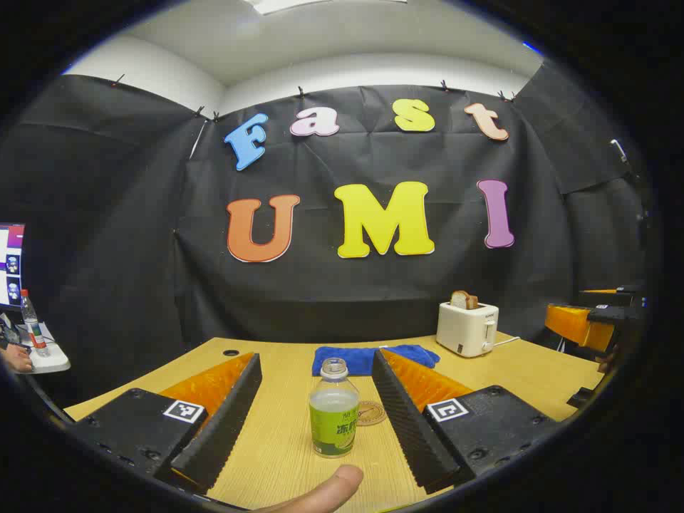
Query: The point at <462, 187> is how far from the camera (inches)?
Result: Approximately 28.8 inches.
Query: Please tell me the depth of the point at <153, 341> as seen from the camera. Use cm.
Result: Approximately 54.5 centimetres.
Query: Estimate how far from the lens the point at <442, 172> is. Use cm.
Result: Approximately 73.5 centimetres.
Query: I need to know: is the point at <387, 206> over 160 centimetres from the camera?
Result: No.
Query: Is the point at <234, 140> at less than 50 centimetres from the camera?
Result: No.
